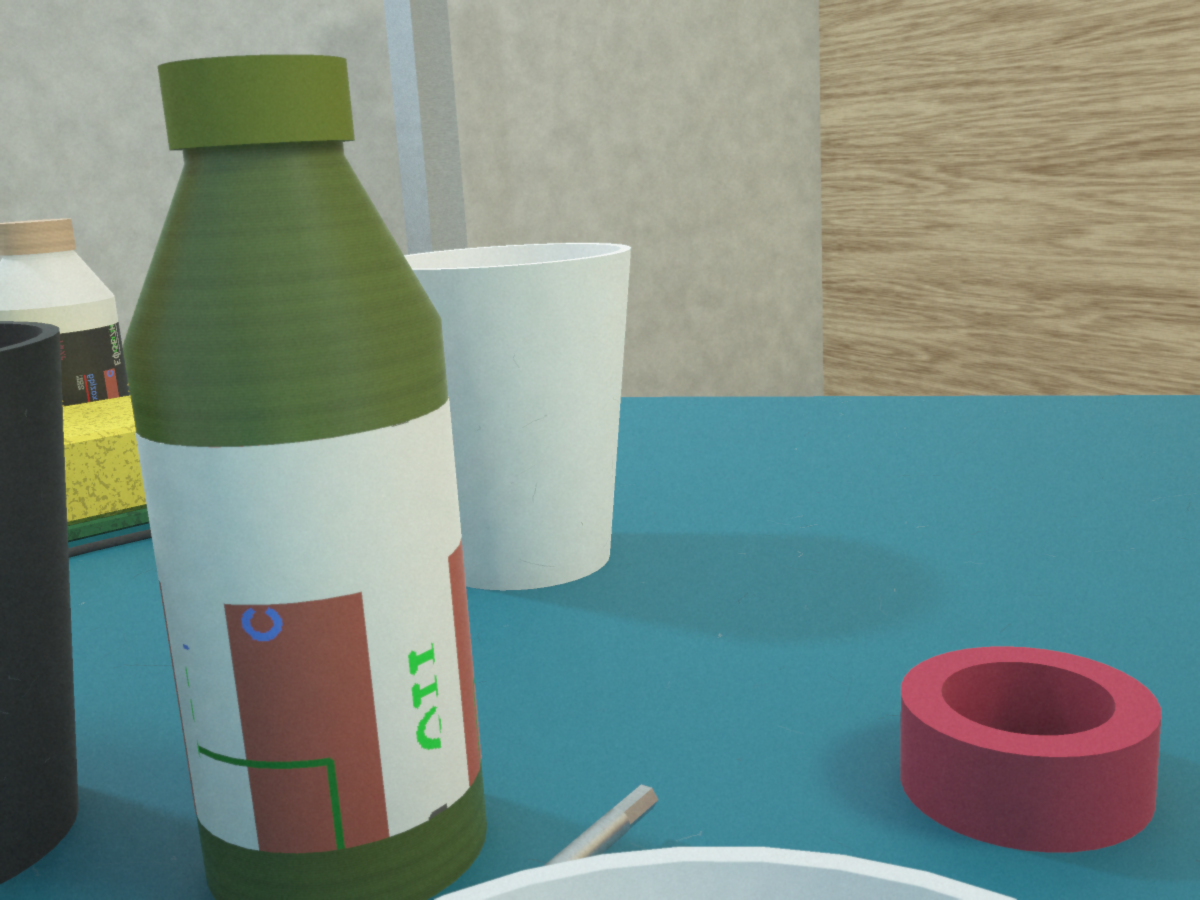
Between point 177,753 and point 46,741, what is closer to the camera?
point 46,741

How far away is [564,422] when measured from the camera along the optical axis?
0.343 m

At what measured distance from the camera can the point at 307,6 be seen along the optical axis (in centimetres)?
261.9

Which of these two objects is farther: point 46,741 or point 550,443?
point 550,443

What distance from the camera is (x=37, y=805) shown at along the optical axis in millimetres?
226

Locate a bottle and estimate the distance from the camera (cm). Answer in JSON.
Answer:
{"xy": [303, 502], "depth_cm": 18.5}

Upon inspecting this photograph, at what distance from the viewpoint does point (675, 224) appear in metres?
3.194

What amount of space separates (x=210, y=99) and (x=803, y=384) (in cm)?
340.4

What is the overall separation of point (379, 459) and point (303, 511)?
0.047 feet

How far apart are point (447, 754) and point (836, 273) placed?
131.32 inches

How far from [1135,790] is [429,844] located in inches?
5.01

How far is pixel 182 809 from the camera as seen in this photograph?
0.800 feet

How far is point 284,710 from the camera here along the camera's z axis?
19.3 centimetres

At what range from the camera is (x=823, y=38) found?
3.299 meters

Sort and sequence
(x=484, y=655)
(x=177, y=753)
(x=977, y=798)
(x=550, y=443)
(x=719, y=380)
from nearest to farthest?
(x=977, y=798)
(x=177, y=753)
(x=484, y=655)
(x=550, y=443)
(x=719, y=380)

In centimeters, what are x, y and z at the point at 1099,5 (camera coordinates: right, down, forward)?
(107.4, -95.6, 253.4)

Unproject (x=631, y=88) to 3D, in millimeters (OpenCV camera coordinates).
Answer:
(82, -936, 3052)

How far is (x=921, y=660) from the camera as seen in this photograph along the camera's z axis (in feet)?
0.961
